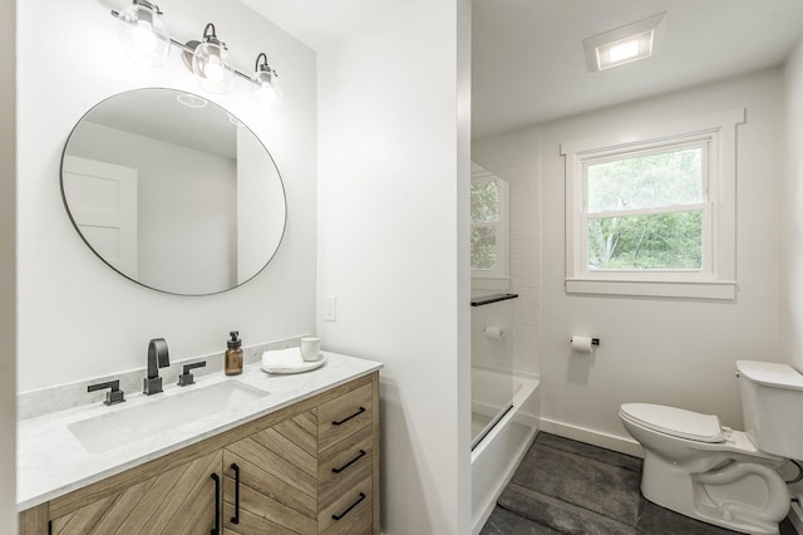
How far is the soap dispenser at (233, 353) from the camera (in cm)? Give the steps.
Edge pixels: (233, 331), (233, 376)
Actual size ≈ 18.3 cm
Size in pixels = 376 − 331 = 45 px
Focal length ≈ 340 px
Depth = focal length × actual size / size in pixels = 340 × 18.3 / 45 = 138.3 cm
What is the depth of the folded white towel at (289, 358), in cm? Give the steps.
Edge pixels: (260, 366), (325, 357)
Actual size ≈ 27.6 cm
Size in pixels = √((325 − 260)² + (366 − 357)²) = 66 px
Depth = focal length × actual size / size in pixels = 340 × 27.6 / 66 = 142.2 cm
